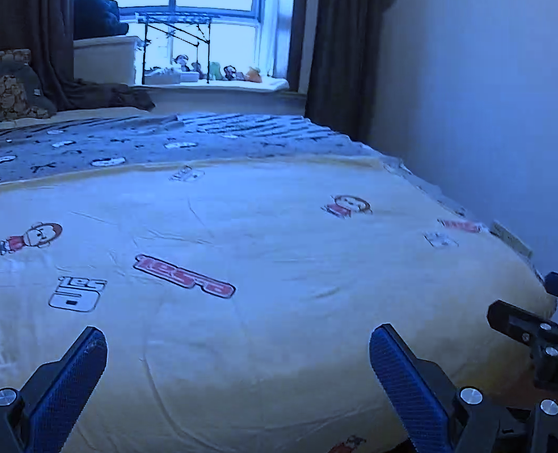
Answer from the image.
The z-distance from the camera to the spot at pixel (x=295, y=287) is 399 millimeters.
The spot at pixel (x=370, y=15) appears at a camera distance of 1687 millimeters.
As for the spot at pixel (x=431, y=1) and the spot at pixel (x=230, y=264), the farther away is the spot at pixel (x=431, y=1).
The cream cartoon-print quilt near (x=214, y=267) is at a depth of 416 millimeters.
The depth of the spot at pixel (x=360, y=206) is 658 millimeters.
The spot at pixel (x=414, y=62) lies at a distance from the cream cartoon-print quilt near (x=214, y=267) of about 1829 millimeters.
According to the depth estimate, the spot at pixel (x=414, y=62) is 1631 millimeters from the camera.
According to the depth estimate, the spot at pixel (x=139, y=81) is 1708 millimeters from the camera.
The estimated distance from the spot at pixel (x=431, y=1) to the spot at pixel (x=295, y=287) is 1896 millimeters.
